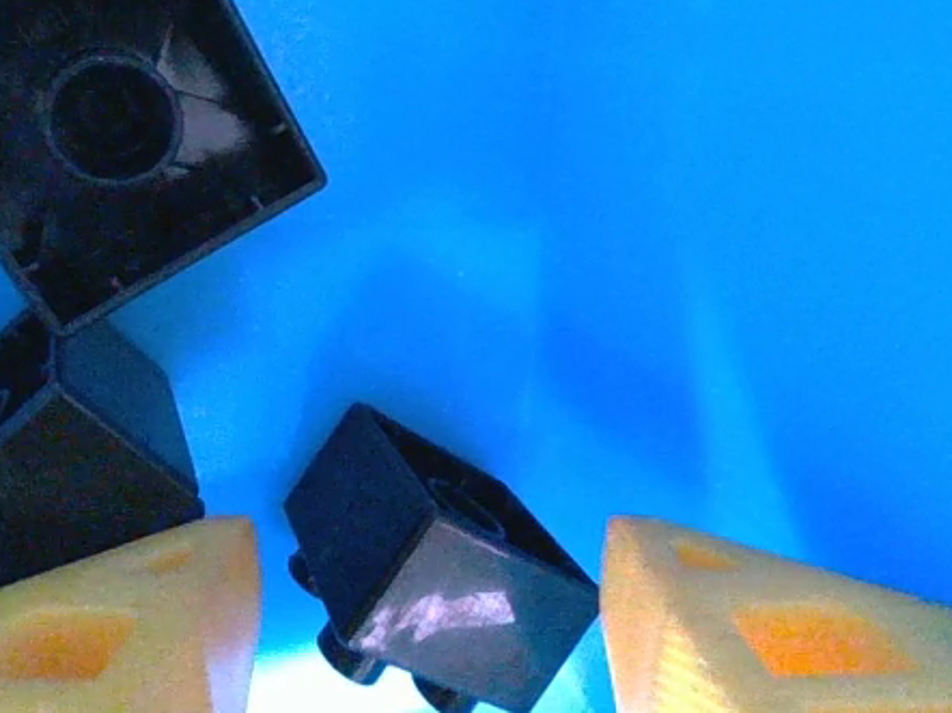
<question>From this vantage point, how far off is the black cube located at (x=442, y=582)? Report lengths in centimetres. Digits only.</question>
<answer>10.0</answer>
<question>In the gripper's frame of reference, is the black block located at (x=44, y=459) up or down from the jaws' axis, and how much? Report lengths in centimetres.</question>
<answer>up by 2.0</answer>
<question>How much should the claw move across and up or down to aim at the black cube located at (x=442, y=582)? Report lengths in centimetres.</question>
<answer>right by 0.2, then down by 0.8</answer>
<question>From where this photo was taken, how far away is the black block located at (x=44, y=459)? Report lengths in centimetres. Digits only.</question>
<answer>7.8</answer>
